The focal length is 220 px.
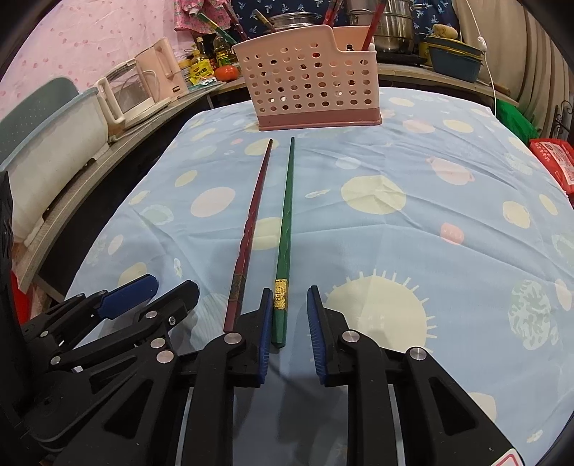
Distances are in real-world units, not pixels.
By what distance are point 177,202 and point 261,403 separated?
0.720 feet

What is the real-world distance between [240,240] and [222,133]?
26.9 cm

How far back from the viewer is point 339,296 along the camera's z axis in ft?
0.403

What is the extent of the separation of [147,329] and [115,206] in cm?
73.7

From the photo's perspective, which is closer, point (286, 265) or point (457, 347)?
point (457, 347)

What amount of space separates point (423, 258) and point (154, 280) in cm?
19.5

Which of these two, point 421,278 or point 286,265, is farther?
point 286,265

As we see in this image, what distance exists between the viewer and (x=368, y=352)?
0.223 ft

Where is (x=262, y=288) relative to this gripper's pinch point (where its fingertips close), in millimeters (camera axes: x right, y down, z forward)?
(-18, -7, 8)

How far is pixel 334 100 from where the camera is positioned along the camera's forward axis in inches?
9.71

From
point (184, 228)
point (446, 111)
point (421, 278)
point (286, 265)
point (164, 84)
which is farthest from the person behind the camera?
point (164, 84)

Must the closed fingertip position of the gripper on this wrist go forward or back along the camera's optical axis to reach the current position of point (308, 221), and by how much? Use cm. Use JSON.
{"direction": "forward", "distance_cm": 3.6}

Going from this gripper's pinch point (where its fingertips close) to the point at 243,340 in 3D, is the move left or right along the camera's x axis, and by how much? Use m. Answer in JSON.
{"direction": "left", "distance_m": 0.018}

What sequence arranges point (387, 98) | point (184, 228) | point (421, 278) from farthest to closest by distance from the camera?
point (387, 98), point (184, 228), point (421, 278)

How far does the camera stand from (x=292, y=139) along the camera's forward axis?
26.2cm

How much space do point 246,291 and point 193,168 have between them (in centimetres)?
22.1

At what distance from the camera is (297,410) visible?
8.6 cm

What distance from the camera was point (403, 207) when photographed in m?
0.154

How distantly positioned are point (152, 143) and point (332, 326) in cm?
72.1

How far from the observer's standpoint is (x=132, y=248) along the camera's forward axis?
19.8 cm

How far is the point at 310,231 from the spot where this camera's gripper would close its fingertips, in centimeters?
5.4

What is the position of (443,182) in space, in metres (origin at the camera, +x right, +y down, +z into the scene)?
(0.140, -0.054, 0.161)

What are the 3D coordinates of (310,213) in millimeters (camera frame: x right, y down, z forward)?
(17, -21, 170)

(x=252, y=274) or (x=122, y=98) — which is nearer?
(x=252, y=274)

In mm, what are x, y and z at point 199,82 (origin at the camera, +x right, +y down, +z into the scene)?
(-351, -626, 661)

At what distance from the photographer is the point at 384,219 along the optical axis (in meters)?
0.151

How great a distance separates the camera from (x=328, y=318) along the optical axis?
0.302ft
